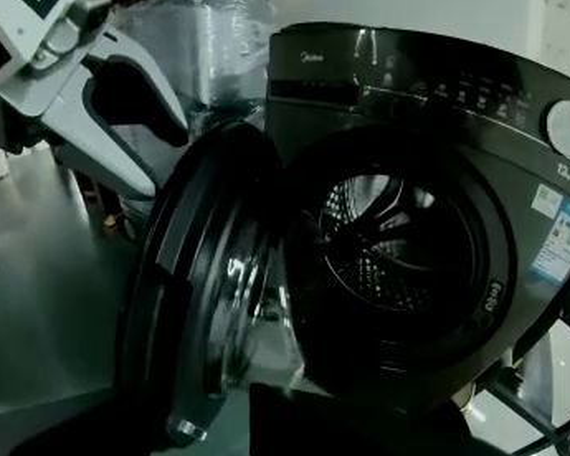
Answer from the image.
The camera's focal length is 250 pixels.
### Estimate how far from the lens the spot at pixel (23,167) is.
(1) 3.309m
(2) 2.255m
2

### I'd like the distance from the camera to the spot at pixel (243,42).
(1) 0.518m
(2) 0.366m
(3) 0.733m
3

### Tell me the distance from the viewpoint to the spot at pixel (121,161).
(1) 0.096m
(2) 0.137m
2

### What's the distance to the spot at pixel (237,95) from the camera position?
(1) 0.774m
(2) 1.444m
1

### quick check: the spot at pixel (15,194) or the spot at pixel (298,81) closer to cam?
(1) the spot at pixel (15,194)
(2) the spot at pixel (298,81)
2

### How far back from the lens is the spot at pixel (347,78)?
(1) 0.752m
(2) 0.209m
(3) 0.397m
(4) 1.425m
3

